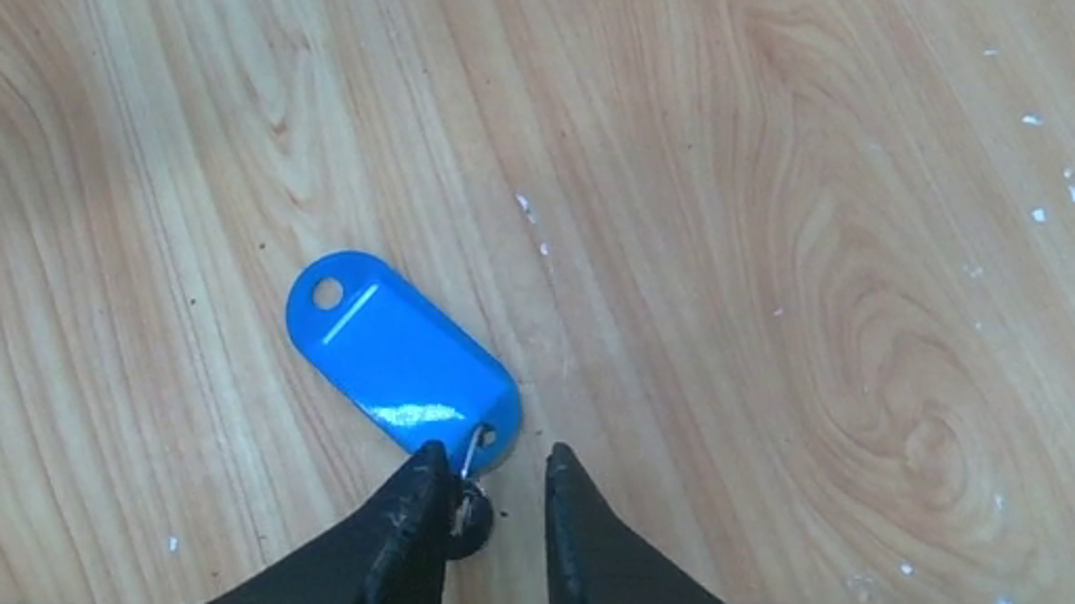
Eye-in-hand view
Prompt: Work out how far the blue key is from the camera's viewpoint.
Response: Approximately 15.4 centimeters

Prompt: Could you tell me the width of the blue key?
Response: Approximately 2.1 centimeters

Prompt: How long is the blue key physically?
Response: Approximately 4.9 centimeters

